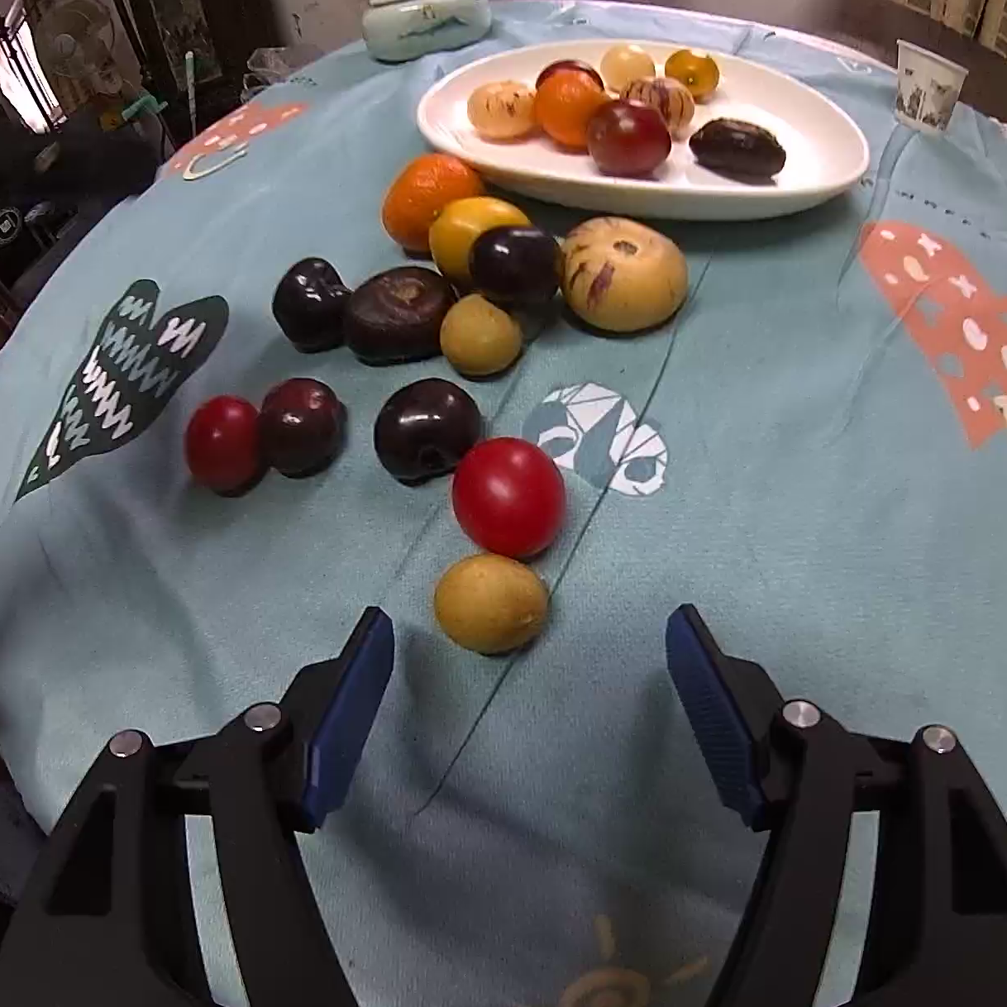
Relative to the camera, the white plate sits at a depth of two hundred six millimetres.
From the image, the width of the tan speckled fruit @ <491, 603> is estimated at twenty-seven millimetres.
Comparing the tan speckled fruit @ <491, 603> with the dark brown fruit @ <395, 312>, the nearer to the camera is the tan speckled fruit.
The vector from the tan speckled fruit @ <491, 603> to the white plate @ <827, 149> has a length of two hundred ninety-five millimetres.
